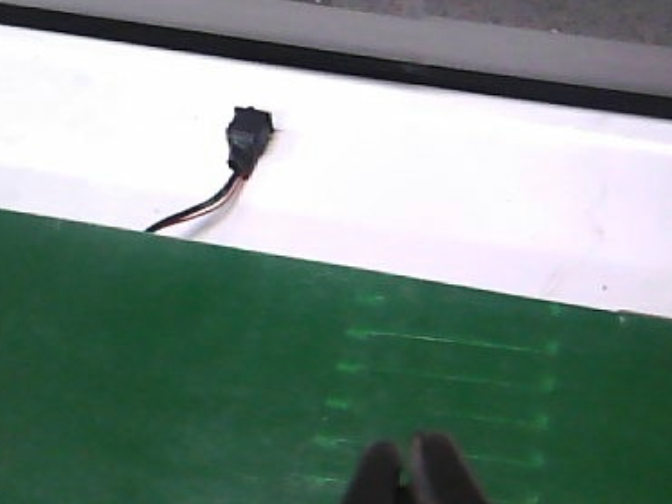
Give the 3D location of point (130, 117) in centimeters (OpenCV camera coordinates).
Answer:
(-11.3, -7.4, 50.3)

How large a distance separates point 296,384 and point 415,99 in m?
0.227

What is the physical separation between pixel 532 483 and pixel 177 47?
0.354 m

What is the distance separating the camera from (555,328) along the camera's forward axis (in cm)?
32.0

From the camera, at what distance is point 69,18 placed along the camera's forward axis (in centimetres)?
55.7

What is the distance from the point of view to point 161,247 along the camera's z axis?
362mm

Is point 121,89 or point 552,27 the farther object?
point 121,89

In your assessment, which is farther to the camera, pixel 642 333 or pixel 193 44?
pixel 193 44

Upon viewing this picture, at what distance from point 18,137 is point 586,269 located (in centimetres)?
31.2

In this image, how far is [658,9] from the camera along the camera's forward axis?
0.406 m

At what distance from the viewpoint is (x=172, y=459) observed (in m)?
0.308

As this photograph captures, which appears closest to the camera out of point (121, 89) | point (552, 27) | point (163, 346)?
point (163, 346)

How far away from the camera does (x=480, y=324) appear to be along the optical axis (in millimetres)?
324

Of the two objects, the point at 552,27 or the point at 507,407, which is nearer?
the point at 507,407

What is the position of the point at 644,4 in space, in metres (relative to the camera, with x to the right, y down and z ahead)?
(0.144, -0.116, 0.406)

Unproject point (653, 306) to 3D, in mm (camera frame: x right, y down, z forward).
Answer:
(147, 25, 399)

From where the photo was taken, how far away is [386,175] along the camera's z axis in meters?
0.462

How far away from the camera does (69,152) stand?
0.492 m

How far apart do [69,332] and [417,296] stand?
13.2 cm

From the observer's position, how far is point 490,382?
1.019ft

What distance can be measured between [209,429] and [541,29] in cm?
25.7

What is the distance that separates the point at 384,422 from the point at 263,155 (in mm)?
210

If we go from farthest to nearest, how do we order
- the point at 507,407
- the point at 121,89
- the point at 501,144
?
the point at 121,89 → the point at 501,144 → the point at 507,407
